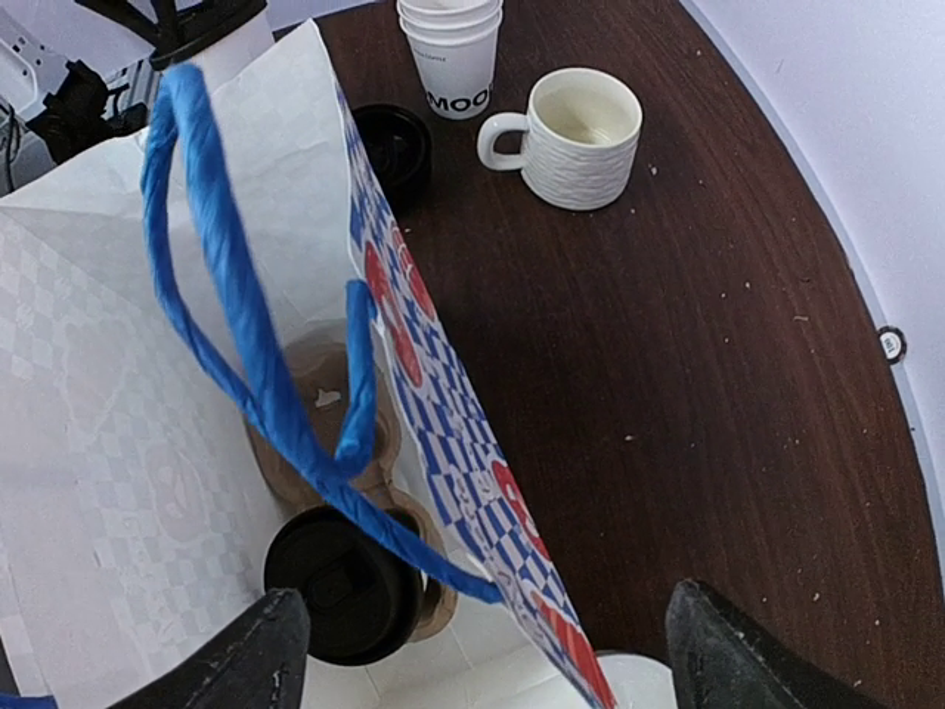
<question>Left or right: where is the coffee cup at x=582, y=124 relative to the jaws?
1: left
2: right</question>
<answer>2</answer>
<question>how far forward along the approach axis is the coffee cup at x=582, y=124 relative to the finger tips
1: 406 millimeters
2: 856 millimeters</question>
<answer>1</answer>
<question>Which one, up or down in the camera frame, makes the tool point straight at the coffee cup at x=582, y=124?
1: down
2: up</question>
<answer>2</answer>
